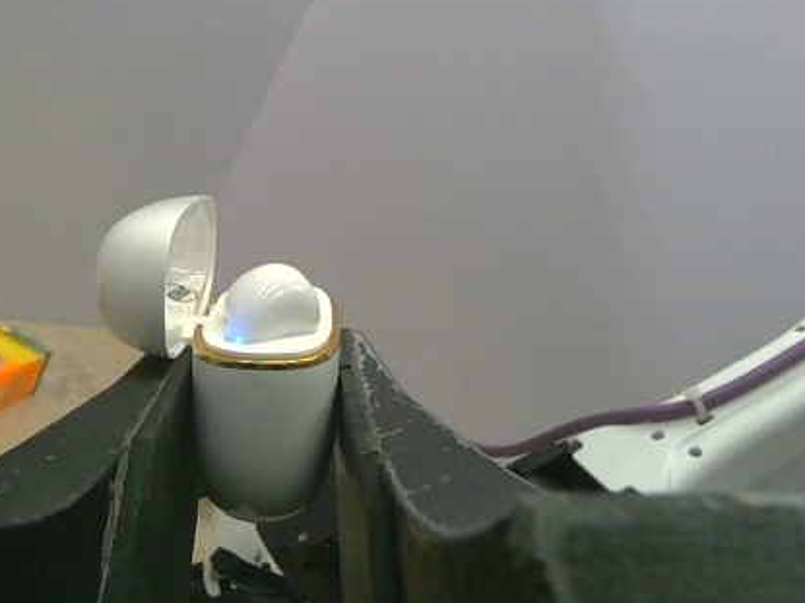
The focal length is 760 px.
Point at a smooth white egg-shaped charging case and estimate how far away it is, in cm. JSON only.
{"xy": [266, 342], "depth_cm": 11.4}
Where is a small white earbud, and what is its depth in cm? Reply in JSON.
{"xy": [270, 303], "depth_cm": 11.6}
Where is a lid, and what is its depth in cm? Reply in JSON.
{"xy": [154, 264], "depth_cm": 11.1}
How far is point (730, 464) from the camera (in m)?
0.33
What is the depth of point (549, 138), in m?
0.83
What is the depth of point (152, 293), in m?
0.11
